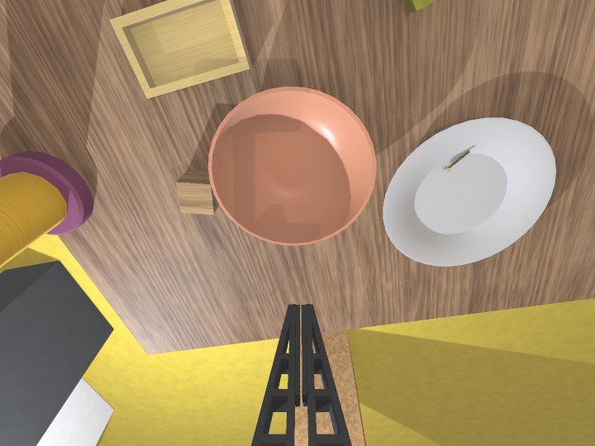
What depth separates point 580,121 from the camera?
0.272 m

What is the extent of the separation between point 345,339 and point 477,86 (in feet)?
4.617

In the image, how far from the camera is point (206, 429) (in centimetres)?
212.7

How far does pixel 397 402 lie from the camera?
6.260ft

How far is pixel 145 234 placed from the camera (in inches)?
13.49

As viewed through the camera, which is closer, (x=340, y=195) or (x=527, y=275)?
(x=340, y=195)

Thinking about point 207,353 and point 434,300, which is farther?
point 207,353

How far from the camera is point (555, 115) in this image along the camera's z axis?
0.882ft

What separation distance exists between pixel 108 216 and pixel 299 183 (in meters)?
0.221

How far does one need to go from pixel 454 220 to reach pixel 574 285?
20.8 cm

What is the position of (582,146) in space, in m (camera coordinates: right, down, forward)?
(0.277, -0.074, 0.283)

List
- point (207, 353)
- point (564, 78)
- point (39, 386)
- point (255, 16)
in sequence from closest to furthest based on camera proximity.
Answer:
1. point (255, 16)
2. point (564, 78)
3. point (39, 386)
4. point (207, 353)

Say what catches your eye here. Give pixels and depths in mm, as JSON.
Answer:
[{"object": "cube", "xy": [196, 193], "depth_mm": 278}, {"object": "tray", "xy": [182, 44], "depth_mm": 241}, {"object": "plate", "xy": [469, 192], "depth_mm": 306}, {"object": "bowl", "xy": [292, 166], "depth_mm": 293}, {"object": "bolt", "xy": [456, 161], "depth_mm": 282}]

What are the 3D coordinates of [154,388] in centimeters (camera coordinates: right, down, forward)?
(-91.0, 105.7, 185.6)

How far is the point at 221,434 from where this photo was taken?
2.156m

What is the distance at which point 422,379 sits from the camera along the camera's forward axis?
1.771 m

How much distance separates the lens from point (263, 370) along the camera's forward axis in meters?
1.742

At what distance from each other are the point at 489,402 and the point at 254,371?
5.070 feet
